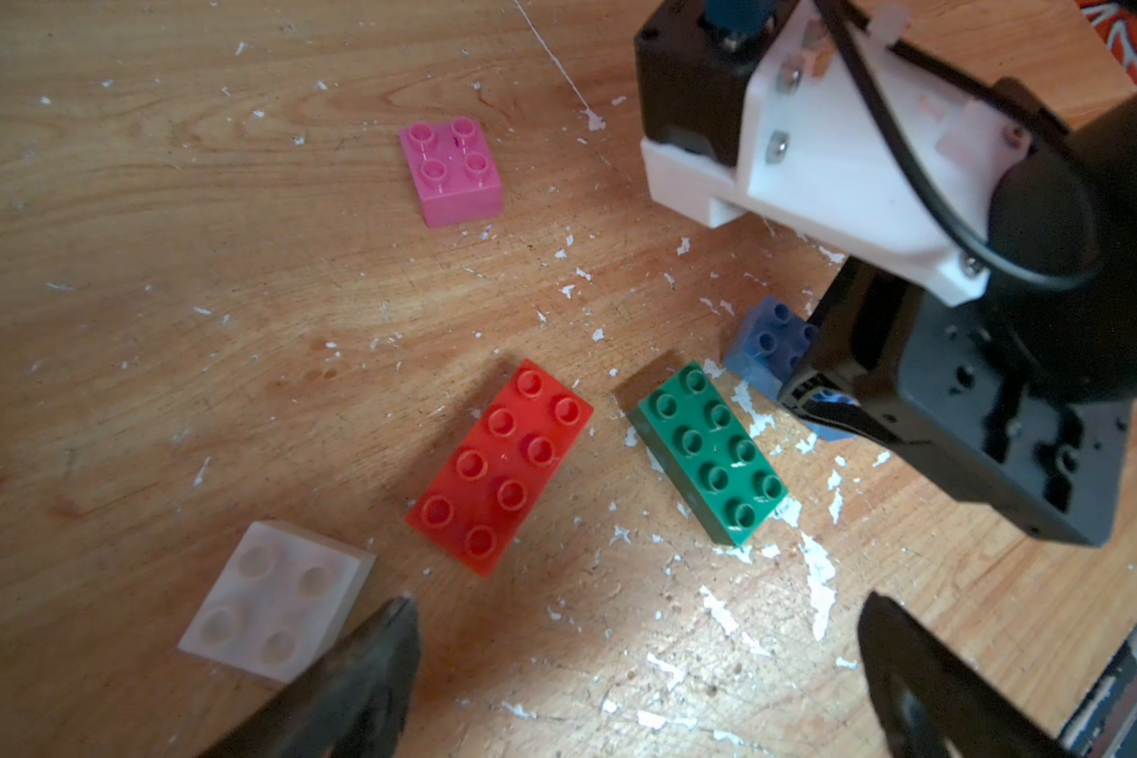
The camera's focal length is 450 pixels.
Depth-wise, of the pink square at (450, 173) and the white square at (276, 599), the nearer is the white square.
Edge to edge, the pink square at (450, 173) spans 3.2cm.
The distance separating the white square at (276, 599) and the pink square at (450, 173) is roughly 14.7cm.
